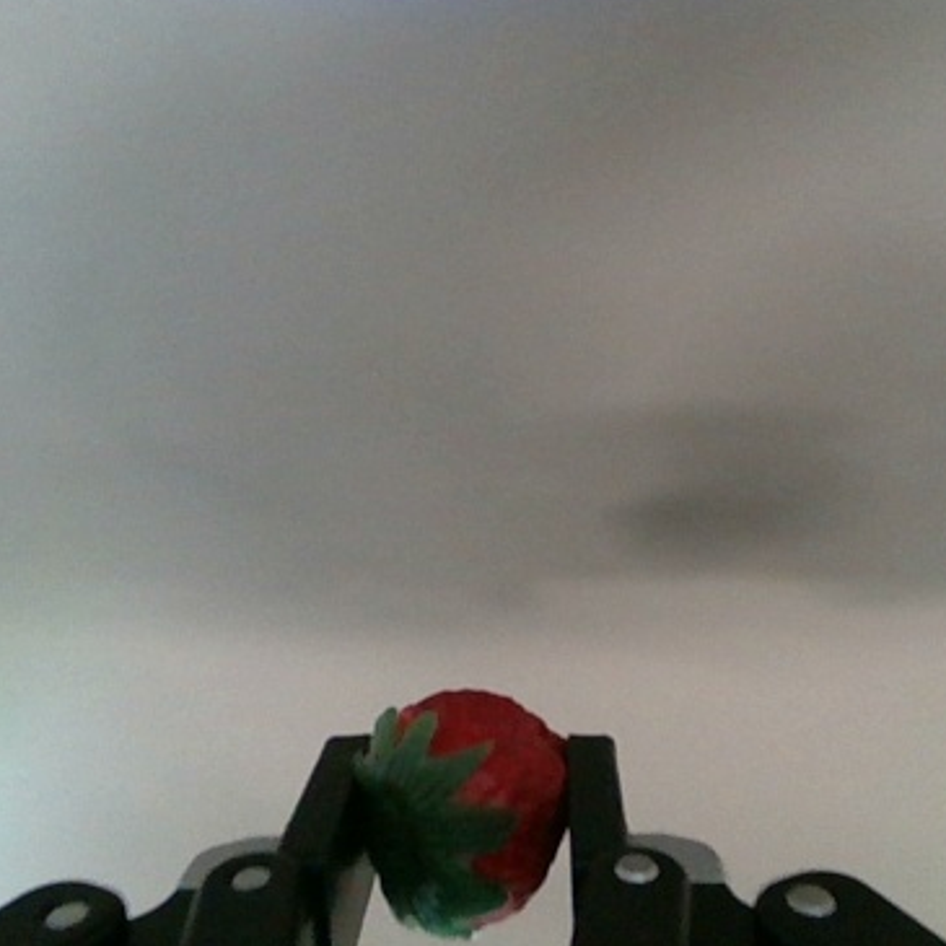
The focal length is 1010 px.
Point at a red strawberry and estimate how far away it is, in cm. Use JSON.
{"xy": [462, 768], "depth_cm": 12.9}
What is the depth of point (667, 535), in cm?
19.6
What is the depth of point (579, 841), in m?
0.126
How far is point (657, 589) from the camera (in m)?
0.208
